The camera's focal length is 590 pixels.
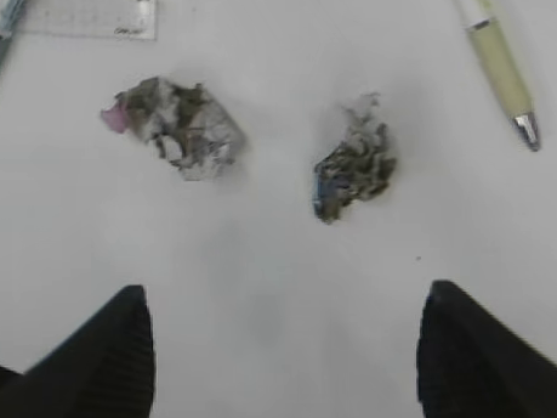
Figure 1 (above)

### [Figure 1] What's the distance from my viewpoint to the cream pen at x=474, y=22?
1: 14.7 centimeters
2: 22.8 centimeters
2

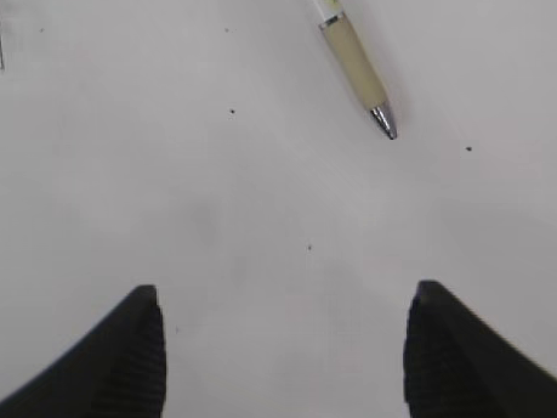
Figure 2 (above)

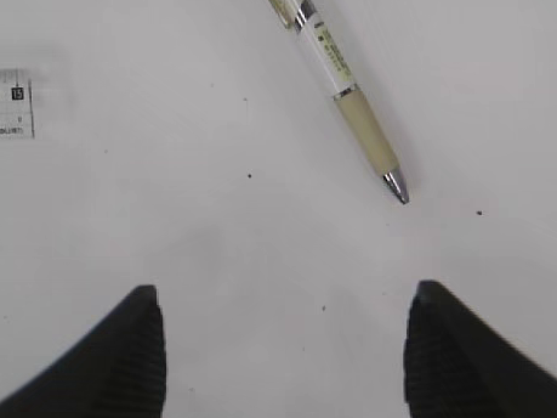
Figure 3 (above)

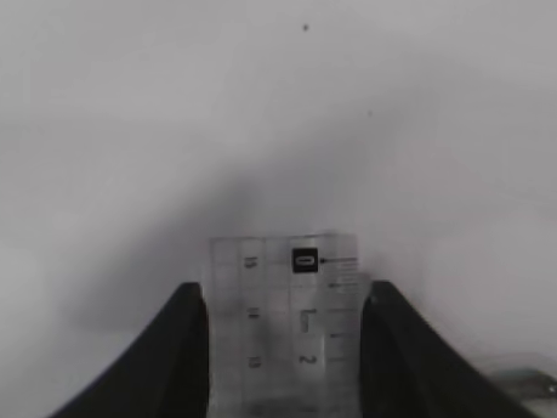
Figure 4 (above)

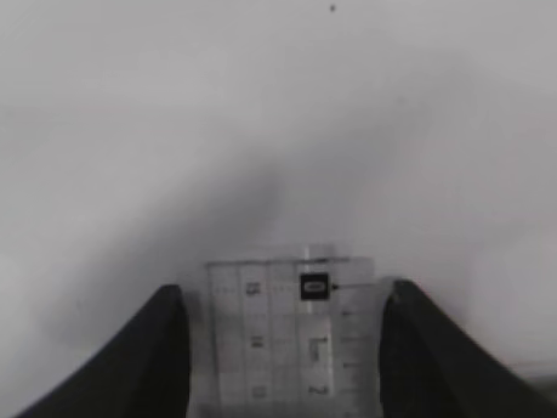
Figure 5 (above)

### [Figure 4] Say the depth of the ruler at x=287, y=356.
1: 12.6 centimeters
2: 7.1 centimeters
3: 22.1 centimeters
1

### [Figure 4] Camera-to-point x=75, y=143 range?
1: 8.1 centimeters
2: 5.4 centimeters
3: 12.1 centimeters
3

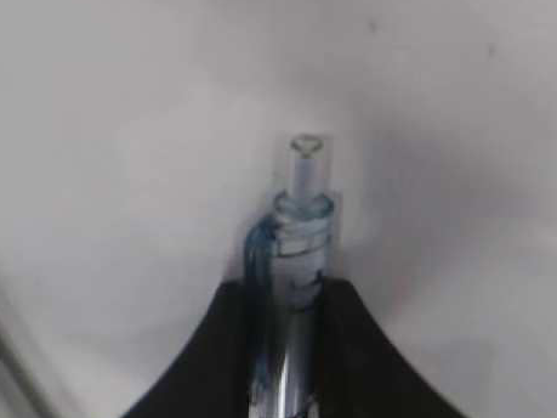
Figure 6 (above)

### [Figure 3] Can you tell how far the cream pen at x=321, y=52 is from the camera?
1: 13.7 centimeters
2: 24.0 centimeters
2

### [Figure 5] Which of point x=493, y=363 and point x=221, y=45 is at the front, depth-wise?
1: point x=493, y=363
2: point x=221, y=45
1

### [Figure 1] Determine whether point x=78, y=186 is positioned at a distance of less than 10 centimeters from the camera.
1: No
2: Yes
1

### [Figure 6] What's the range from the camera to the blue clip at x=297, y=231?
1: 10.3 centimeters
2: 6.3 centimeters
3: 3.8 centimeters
1

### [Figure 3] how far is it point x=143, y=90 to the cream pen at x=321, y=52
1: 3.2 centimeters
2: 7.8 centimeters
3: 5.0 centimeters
2

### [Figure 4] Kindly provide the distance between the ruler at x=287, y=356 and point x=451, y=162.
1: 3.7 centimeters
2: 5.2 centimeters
2

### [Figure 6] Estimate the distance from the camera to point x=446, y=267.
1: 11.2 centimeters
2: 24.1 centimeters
1

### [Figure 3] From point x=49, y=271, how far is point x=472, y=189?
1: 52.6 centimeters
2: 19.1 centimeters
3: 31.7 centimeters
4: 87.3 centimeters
2

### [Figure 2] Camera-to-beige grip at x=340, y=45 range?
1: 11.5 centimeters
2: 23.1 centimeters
2

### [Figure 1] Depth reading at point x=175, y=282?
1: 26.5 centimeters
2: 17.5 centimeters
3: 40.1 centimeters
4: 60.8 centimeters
1

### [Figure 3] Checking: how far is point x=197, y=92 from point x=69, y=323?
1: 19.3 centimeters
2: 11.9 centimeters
2

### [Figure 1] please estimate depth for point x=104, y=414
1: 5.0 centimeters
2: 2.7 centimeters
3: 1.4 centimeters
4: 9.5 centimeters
4

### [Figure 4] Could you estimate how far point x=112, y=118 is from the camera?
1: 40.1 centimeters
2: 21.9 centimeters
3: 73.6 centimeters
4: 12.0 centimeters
4

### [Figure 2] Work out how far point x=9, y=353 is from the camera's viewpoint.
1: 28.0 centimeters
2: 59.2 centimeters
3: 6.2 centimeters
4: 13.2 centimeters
1

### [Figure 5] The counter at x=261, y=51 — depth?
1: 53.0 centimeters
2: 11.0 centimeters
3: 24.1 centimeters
2

